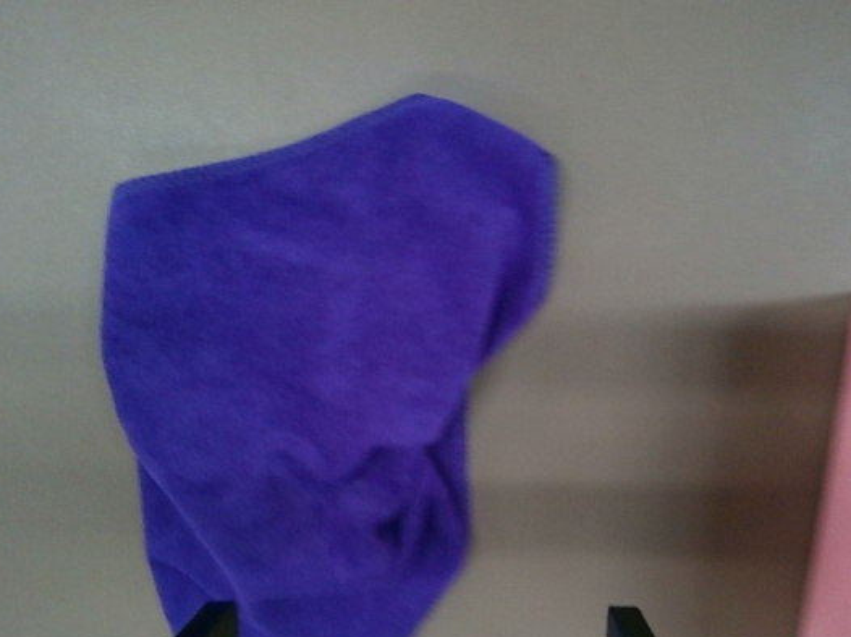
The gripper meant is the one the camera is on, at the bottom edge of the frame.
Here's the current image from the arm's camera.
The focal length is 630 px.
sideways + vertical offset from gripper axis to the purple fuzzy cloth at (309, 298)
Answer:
5.9 centimetres to the left, then 8.7 centimetres up
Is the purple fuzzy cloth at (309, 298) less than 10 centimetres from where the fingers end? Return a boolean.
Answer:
False
